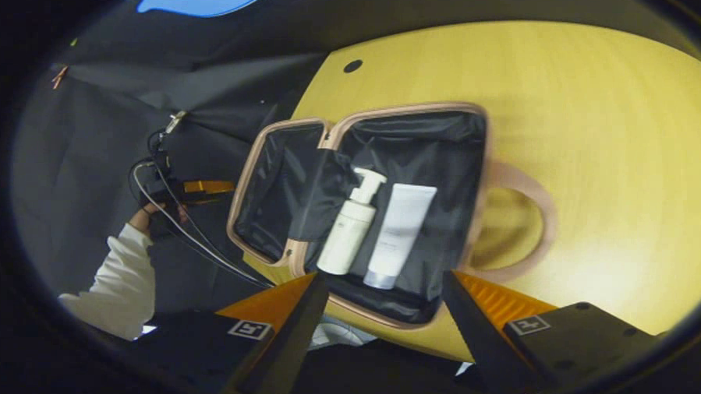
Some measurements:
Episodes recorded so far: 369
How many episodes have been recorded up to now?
So far, 369 episodes have been recorded.
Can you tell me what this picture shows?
A gripper's two jaws reach toward an open pink case with a black lining on a light wooden table, holding a pump bottle and a white tube, while someone's arm and another orange-and-black device are visible at the left.
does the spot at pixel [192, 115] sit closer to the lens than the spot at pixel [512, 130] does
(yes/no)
no
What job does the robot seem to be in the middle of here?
Packing or unpacking a small case
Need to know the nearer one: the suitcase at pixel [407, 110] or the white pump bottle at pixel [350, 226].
the suitcase
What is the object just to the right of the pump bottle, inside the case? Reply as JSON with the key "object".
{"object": "white squeeze tube"}
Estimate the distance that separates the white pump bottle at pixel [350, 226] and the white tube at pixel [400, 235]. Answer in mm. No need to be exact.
74 mm
